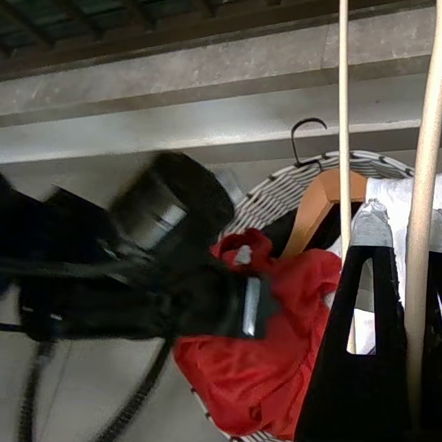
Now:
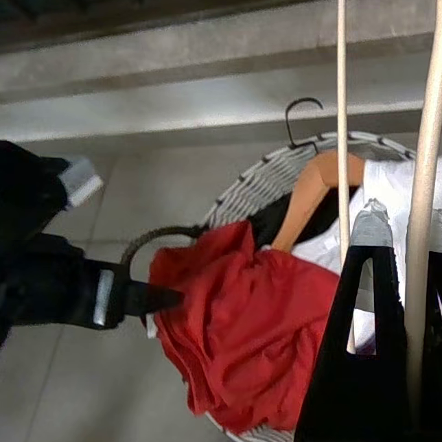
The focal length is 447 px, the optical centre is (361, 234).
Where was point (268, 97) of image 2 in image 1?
[274, 117]
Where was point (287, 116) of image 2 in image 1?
[292, 135]
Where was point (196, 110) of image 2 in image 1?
[205, 130]
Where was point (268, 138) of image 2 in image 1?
[274, 157]
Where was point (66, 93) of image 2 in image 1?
[81, 114]
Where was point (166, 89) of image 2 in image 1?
[176, 109]
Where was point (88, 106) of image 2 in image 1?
[100, 125]
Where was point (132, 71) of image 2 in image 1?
[144, 93]
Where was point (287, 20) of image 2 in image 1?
[293, 43]
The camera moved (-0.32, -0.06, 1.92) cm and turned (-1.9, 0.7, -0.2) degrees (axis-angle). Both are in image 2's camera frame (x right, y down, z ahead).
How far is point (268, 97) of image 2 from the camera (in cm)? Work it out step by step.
Same point in image 1: (274, 117)
Lens distortion: small
Corrected for the turn = (274, 117) rotated by (1.9, -0.7, 0.2) degrees = (268, 100)
Disparity in y = 100 - 97 = 3 px, too small to triangulate
Estimated depth ~ 91.3 cm
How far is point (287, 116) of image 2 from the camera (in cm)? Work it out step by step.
Same point in image 1: (292, 135)
Lens distortion: small
Corrected for the turn = (292, 135) rotated by (1.9, -0.7, 0.2) degrees = (286, 119)
Disparity in y = 119 - 116 = 3 px, too small to triangulate
Estimated depth ~ 93.9 cm
